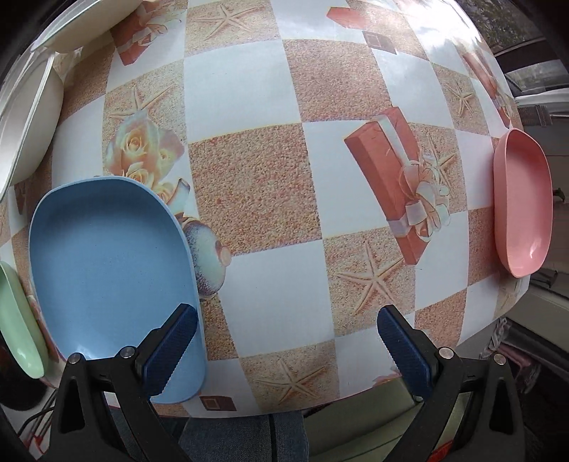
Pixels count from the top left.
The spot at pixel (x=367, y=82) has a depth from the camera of 0.118 m.
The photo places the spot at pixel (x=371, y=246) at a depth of 0.139 m.
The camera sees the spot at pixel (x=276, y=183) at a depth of 0.127 m.
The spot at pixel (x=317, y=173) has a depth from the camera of 0.128 m.
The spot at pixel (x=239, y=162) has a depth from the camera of 0.123 m.
